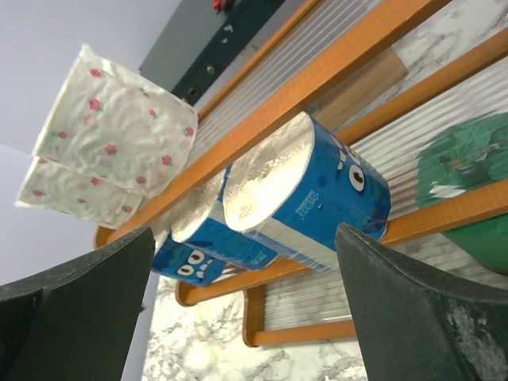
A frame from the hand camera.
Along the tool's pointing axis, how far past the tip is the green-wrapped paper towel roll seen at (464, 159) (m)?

0.096 m

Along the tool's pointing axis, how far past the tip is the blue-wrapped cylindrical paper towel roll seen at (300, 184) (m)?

0.057 m

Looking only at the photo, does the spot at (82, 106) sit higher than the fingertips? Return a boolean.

true

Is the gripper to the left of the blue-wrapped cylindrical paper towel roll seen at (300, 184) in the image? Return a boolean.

true

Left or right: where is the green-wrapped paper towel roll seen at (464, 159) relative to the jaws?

right

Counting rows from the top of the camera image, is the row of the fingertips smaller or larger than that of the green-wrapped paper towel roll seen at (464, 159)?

larger

